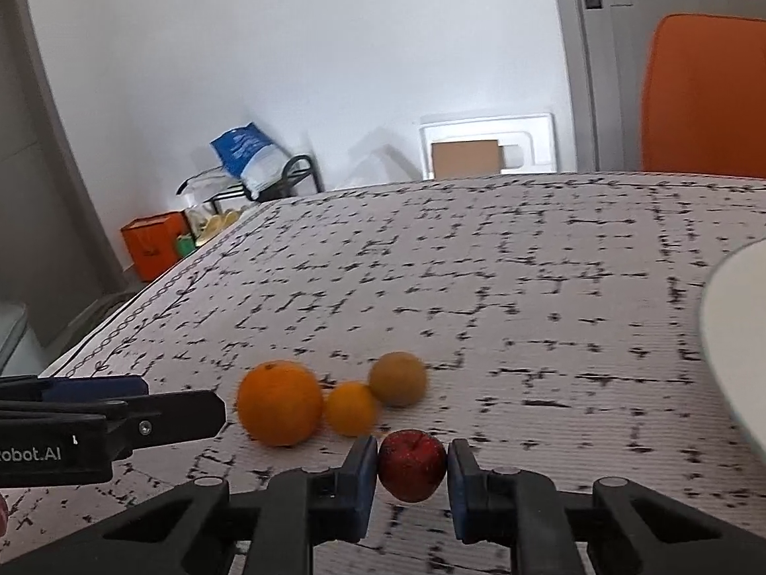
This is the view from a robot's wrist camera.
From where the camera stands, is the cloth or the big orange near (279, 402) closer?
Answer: Going with the big orange.
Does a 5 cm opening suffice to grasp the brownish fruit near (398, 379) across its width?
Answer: yes
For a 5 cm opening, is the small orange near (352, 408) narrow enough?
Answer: yes
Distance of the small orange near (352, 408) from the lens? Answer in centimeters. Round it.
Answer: Depth: 21 cm.
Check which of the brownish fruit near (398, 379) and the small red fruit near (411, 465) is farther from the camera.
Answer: It would be the brownish fruit.
